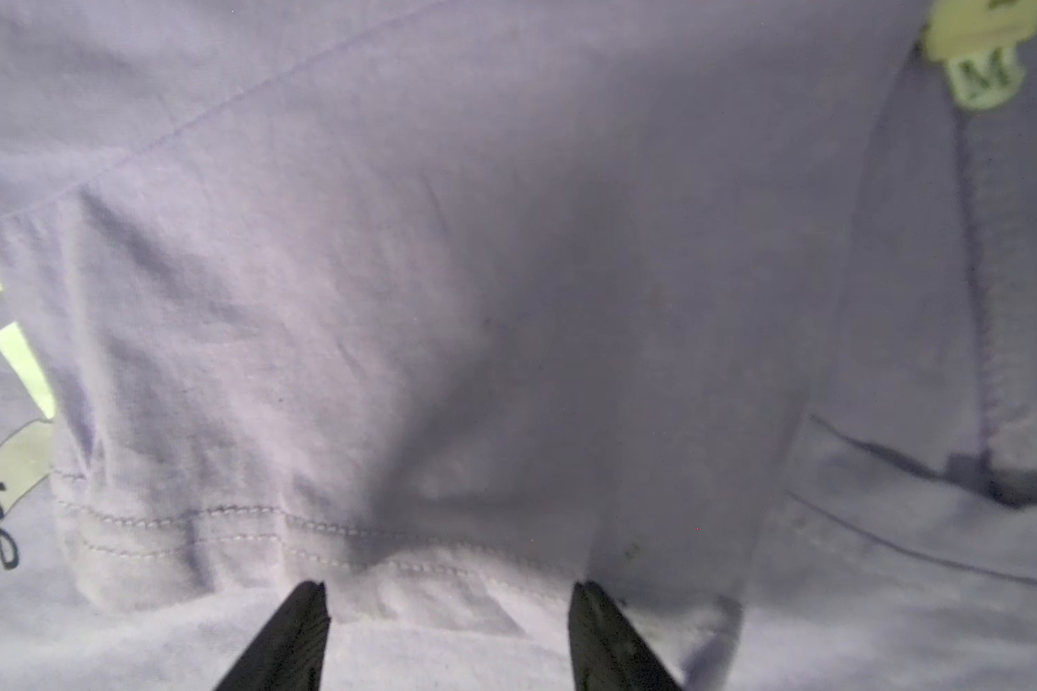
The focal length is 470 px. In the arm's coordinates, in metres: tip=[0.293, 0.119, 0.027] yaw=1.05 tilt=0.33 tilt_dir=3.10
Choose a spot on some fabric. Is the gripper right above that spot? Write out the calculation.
Fabric: pixel (517, 268)
Spot straight below the gripper: (457, 552)
Offset right in the image ≈ 0.012 m
Offset up in the image ≈ 0.063 m
Image right, in the arm's axes = (cos(yaw), sin(yaw)) = (cos(1.05), sin(1.05)) = (0.498, 0.867)
Image up, in the arm's axes = (-sin(yaw), cos(yaw)) = (-0.867, 0.498)
Move = offset right × image right + offset up × image up = 0.012 × (0.498, 0.867) + 0.063 × (-0.867, 0.498) = (-0.049, 0.042) m
Goal = tip + move = (0.293, 0.119) + (-0.049, 0.042) = (0.244, 0.161) m
Length of the move = √((-0.049)² + 0.042²) = 0.065 m
Lined up (within 0.02 m)? 0.065 ≥ 0.02, so no
